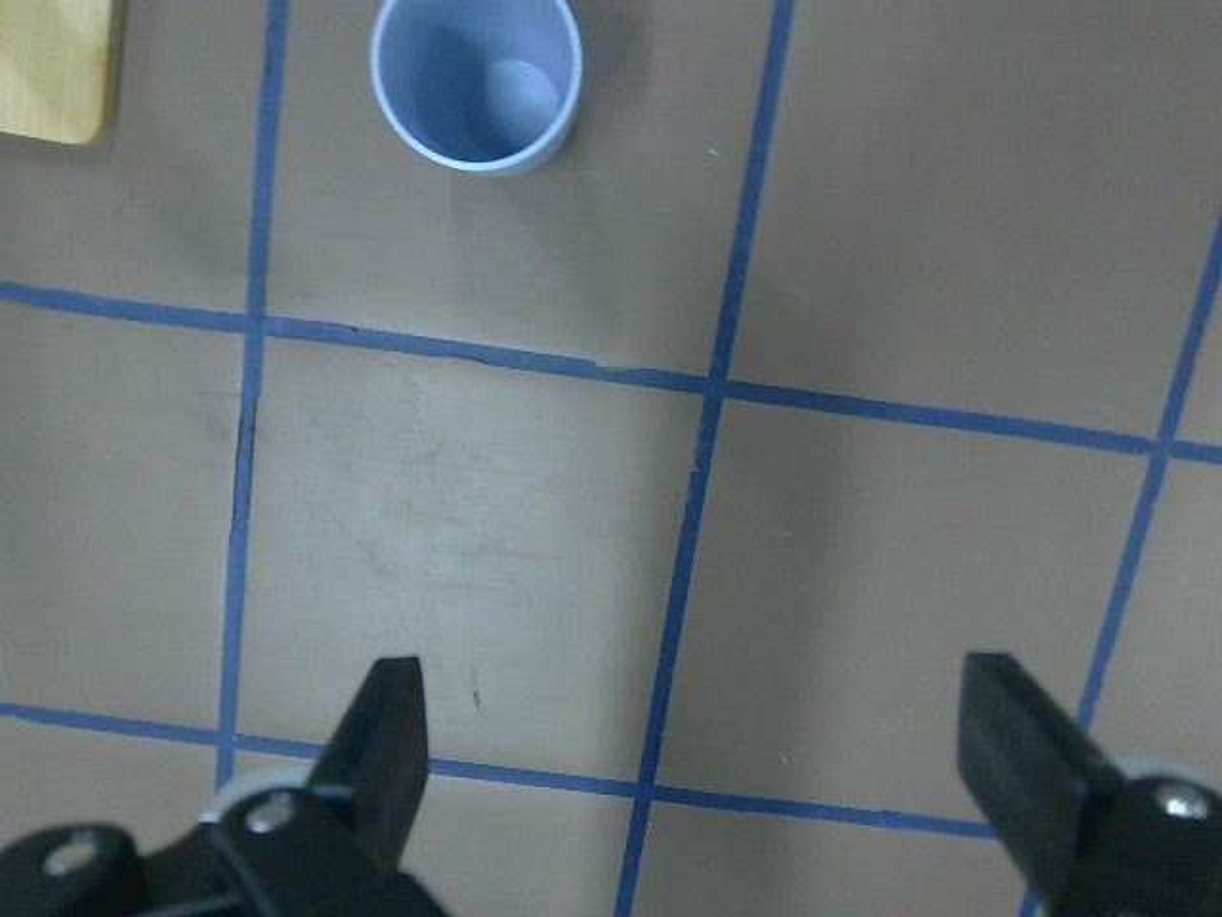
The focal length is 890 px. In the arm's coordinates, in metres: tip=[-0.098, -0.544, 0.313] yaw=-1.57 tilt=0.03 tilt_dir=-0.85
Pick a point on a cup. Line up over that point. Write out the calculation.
Cup: at (478, 77)
Spot straight below the gripper: (649, 417)
Gap right in the image ~ -0.081 m
Gap up in the image ~ 0.168 m
Image right, in the arm's axes = (cos(yaw), sin(yaw)) = (cos(-1.57), sin(-1.57)) = (0.001, -1.000)
Image up, in the arm's axes = (-sin(yaw), cos(yaw)) = (1.000, 0.001)
Move = gap right * image right + gap up * image up = -0.081 * (0.001, -1.000) + 0.168 * (1.000, 0.001) = (0.168, 0.081) m
New position = tip + move = (-0.098, -0.544) + (0.168, 0.081) = (0.070, -0.463) m
Distance to move = sqrt(0.168**2 + 0.081**2) = 0.187 m
Lined up before the move (within 0.02 m)? 0.187 >= 0.02, so no
